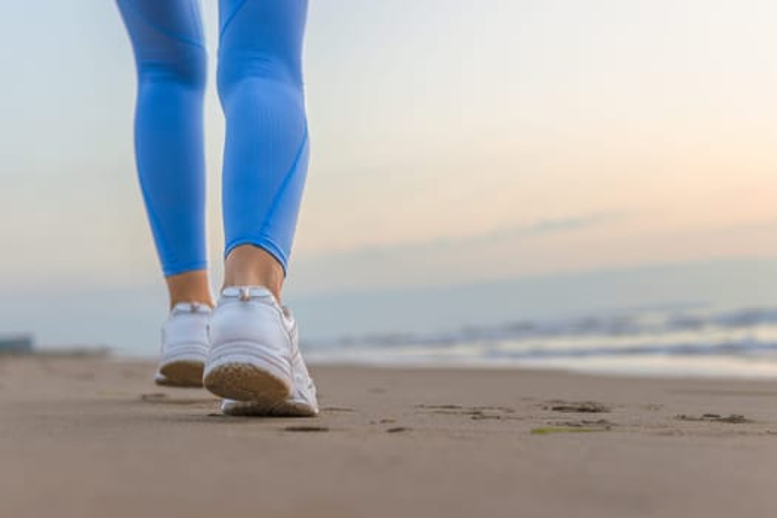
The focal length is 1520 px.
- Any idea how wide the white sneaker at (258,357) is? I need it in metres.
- Roughly 0.10 meters.
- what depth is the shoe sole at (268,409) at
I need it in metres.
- Roughly 1.61 meters.
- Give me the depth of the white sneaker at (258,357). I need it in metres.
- Roughly 1.54 meters.
